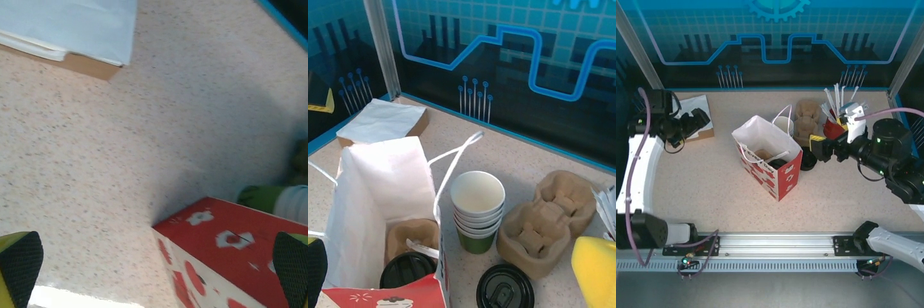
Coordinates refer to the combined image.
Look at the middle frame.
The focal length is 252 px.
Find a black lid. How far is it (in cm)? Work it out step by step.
Position in the image: (505, 288)
Opposite edges: (477, 285), (531, 285)
Apparent size = 531 - 477 = 54 px
Real size ≈ 8.7 cm
Distance = focal length · real size / apparent size = 252 · 8.7 / 54 = 40.6 cm
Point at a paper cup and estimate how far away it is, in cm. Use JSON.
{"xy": [477, 199], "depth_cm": 41.8}
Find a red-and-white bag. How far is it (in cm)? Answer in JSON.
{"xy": [382, 187], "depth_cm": 43.7}
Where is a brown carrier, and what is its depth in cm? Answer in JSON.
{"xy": [545, 218], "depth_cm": 44.3}
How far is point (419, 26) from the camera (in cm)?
77.6
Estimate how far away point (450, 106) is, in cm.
89.9
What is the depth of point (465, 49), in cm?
72.1
